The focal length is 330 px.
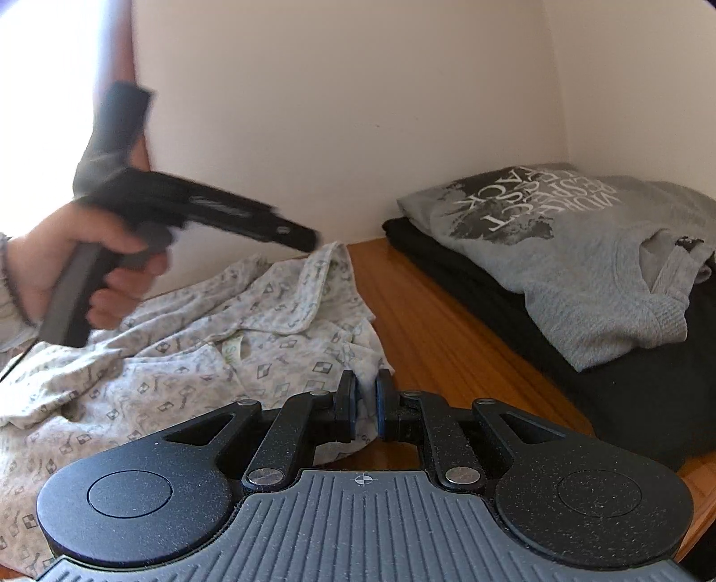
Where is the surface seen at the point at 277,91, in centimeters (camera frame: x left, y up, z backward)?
(10.3, 24.4, -32.6)

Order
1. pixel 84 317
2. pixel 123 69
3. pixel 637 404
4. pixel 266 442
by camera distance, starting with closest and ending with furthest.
pixel 266 442 < pixel 637 404 < pixel 84 317 < pixel 123 69

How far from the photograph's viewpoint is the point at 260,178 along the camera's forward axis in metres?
0.365

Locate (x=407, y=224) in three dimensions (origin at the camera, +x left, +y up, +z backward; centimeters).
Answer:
(-4.9, 8.7, -37.7)

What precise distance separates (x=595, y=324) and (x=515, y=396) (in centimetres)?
5.3

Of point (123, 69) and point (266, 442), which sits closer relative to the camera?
point (266, 442)

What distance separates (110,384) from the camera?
0.617 feet

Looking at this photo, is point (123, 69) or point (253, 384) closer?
point (253, 384)

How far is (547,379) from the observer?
0.151m

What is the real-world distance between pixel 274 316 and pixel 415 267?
0.156m

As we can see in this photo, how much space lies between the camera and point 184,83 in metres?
0.292

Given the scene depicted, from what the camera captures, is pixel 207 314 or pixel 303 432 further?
pixel 207 314

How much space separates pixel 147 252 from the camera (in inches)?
6.75

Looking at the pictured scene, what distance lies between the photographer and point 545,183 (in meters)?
0.308

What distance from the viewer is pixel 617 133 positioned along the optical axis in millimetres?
318

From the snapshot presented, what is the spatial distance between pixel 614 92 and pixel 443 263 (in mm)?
374

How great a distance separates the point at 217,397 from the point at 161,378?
0.059 meters

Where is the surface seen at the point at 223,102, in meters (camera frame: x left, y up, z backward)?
(0.167, 0.232, -0.316)

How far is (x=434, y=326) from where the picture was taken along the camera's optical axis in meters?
0.221

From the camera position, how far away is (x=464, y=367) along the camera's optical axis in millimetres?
177

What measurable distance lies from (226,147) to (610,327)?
0.400 metres

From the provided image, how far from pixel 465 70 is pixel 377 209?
9.24 inches

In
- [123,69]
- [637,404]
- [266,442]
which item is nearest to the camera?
[266,442]
